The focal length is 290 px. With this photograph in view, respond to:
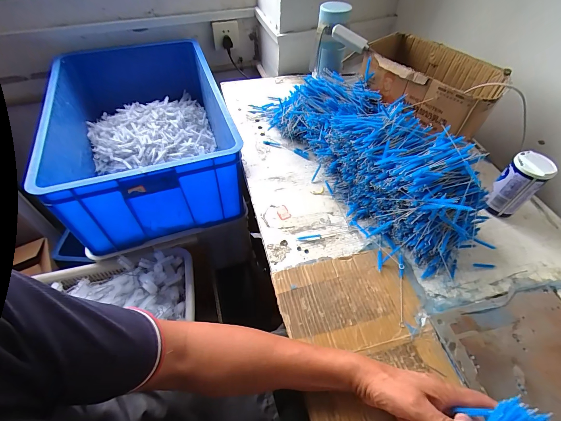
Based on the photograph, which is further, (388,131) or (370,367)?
(388,131)

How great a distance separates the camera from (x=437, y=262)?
20.35 inches

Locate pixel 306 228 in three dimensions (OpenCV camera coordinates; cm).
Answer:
(5.0, 3.6, 57.1)

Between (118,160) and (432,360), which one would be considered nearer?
(432,360)

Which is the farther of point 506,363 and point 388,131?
point 388,131

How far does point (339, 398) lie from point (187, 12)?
110.4cm

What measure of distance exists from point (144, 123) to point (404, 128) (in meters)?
0.765

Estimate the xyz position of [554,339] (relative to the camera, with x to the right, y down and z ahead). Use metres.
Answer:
(0.414, 0.195, 0.445)

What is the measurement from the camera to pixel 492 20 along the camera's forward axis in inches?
35.67

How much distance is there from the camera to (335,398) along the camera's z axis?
1.274 ft

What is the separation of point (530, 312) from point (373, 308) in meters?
0.248

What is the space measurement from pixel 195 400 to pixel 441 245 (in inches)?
18.24

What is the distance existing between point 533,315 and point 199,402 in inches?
21.14

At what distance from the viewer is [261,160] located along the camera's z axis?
0.690 m

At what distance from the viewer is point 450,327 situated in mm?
448

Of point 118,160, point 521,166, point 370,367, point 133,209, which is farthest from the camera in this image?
point 118,160

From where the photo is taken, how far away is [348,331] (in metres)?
0.448

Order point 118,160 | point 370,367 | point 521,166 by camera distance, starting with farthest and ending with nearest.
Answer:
point 118,160 → point 521,166 → point 370,367

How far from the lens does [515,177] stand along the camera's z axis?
541 millimetres

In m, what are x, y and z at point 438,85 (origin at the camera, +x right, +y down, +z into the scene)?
(0.309, -0.245, 0.574)

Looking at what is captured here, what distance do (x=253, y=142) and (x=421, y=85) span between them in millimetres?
386

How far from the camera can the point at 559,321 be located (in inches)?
18.22

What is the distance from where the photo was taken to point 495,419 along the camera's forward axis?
0.289m
